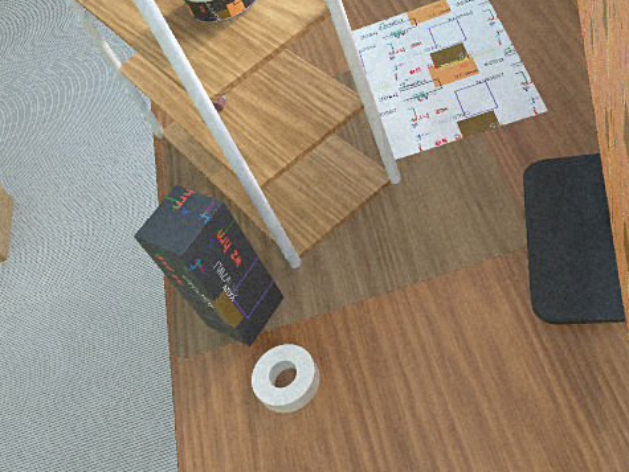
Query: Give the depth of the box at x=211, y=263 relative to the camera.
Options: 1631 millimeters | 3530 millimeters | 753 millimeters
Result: 753 millimeters
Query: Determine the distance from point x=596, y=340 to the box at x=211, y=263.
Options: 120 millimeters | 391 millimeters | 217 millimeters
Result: 391 millimeters
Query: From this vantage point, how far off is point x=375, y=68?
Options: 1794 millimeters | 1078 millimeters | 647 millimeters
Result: 1078 millimeters
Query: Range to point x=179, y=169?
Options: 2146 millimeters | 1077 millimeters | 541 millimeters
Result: 1077 millimeters
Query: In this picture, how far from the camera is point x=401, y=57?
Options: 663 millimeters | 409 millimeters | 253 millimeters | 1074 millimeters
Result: 1074 millimeters
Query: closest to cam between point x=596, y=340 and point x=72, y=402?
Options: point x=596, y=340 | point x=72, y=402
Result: point x=596, y=340
